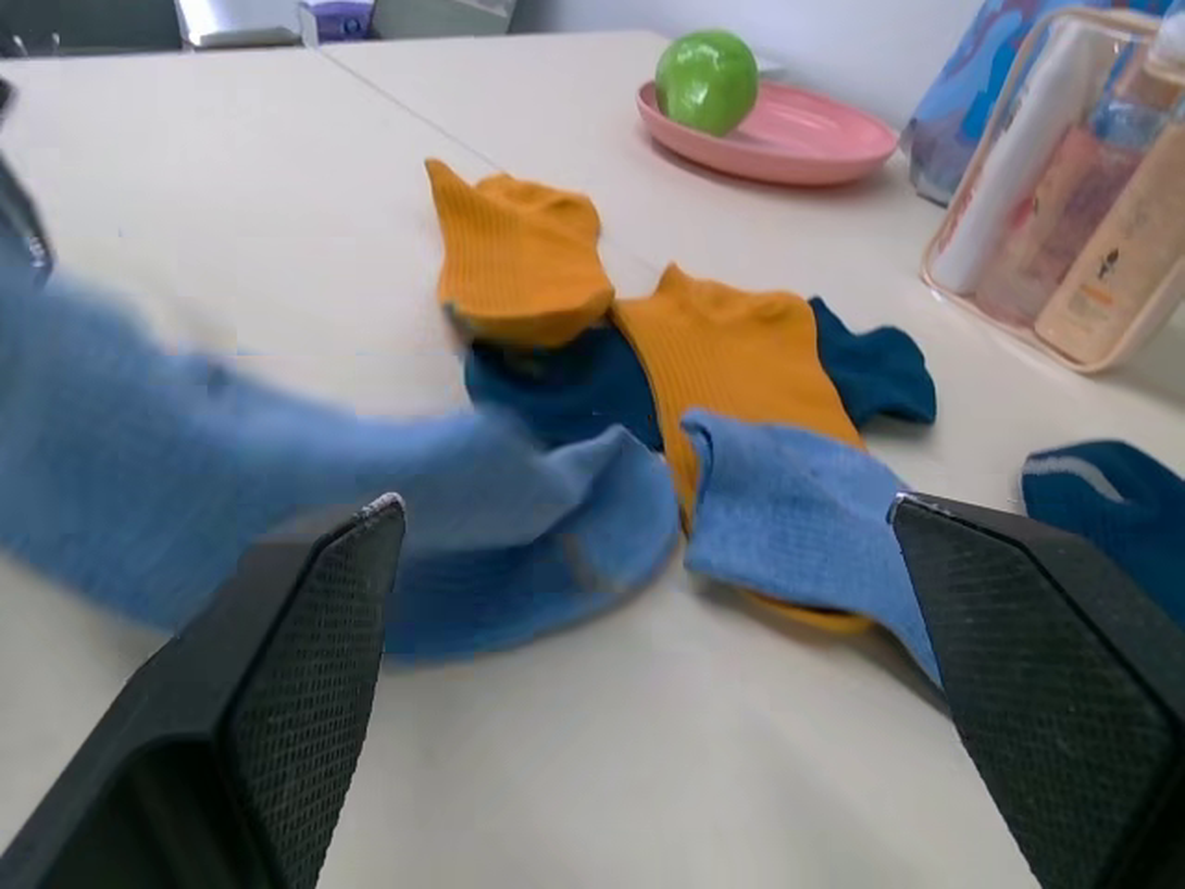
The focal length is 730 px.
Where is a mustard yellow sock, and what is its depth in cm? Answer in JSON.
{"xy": [524, 282], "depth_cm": 33.6}
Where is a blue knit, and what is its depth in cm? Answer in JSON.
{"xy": [791, 504], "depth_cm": 22.9}
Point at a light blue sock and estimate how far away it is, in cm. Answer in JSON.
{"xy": [150, 462], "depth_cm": 13.7}
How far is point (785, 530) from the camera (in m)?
0.223
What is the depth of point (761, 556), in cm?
21.4
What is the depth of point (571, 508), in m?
0.216
